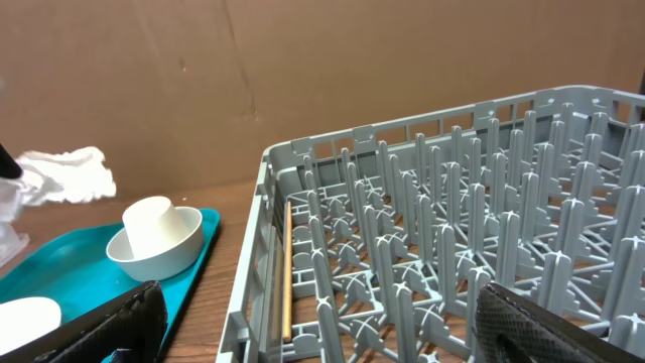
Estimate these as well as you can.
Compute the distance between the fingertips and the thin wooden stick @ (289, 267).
roughly 0.277 m
